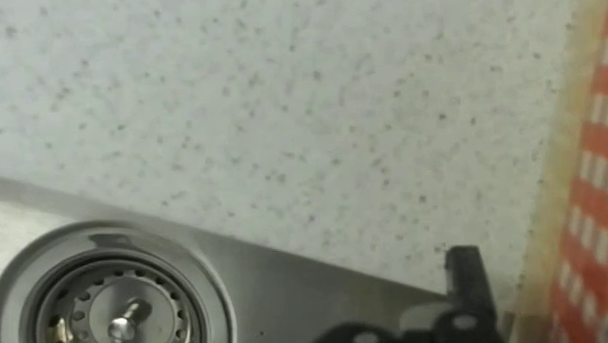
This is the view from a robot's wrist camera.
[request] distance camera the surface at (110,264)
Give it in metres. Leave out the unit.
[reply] 0.389
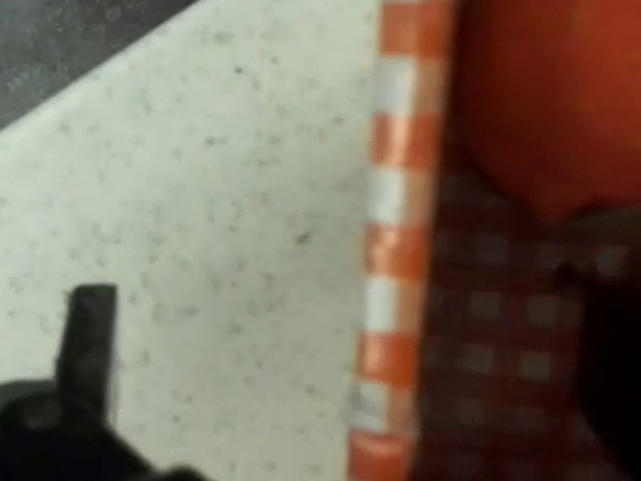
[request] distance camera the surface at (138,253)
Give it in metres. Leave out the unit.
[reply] 0.203
